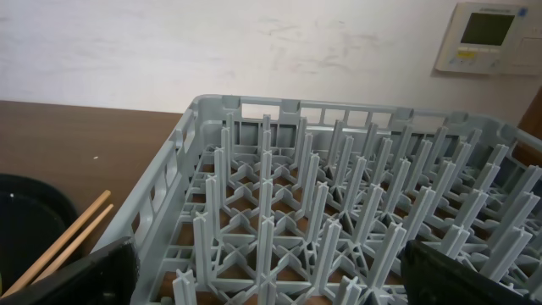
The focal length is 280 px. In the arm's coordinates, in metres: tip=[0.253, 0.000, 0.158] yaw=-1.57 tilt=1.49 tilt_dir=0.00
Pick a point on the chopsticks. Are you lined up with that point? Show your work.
Chopsticks: at (63, 241)
Spot straight below the gripper: below the picture
Error right in the picture ≈ -0.193 m
Error up in the picture ≈ 0.121 m
Picture right, in the arm's axes = (cos(yaw), sin(yaw)) = (cos(-1.57), sin(-1.57)) = (0.001, -1.000)
Picture up, in the arm's axes = (-sin(yaw), cos(yaw)) = (1.000, 0.001)
Move = error right * picture right + error up * picture up = -0.193 * (0.001, -1.000) + 0.121 * (1.000, 0.001) = (0.121, 0.193) m
Target = tip + move = (0.253, 0.000) + (0.121, 0.193) = (0.374, 0.193) m
Length of the move = sqrt(0.121^2 + 0.193^2) = 0.228 m
Lined up (within 0.02 m)? 0.228 >= 0.02, so no
